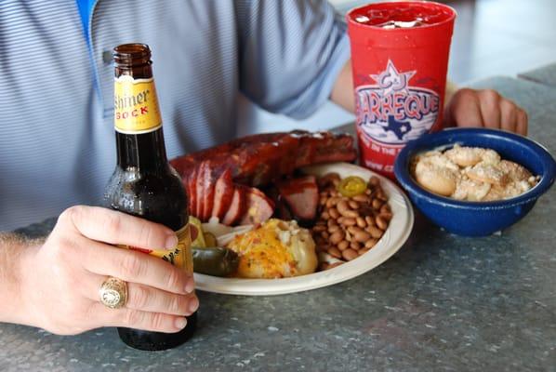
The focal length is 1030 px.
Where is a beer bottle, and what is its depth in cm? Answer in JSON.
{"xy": [146, 175], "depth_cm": 75.2}
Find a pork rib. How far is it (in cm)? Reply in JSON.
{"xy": [254, 169], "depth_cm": 93.9}
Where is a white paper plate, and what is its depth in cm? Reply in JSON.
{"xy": [339, 271], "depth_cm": 81.8}
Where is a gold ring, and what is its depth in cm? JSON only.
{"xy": [113, 293], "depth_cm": 74.2}
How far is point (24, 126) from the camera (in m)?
1.028
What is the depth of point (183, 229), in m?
0.751
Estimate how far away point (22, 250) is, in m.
0.801
